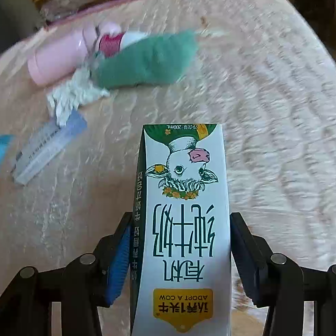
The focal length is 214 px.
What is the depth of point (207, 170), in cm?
10.7
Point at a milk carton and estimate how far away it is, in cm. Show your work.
Location: (183, 230)
Edges: (133, 234), (230, 232)
Size in the image = √((230 - 133)² + (234 - 232)²) = 97 px
Actual size ≈ 4.5 cm
Distance = focal length × actual size / size in the image = 214 × 4.5 / 97 = 9.9 cm
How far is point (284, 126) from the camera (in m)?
0.184
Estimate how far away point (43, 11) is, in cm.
103.1
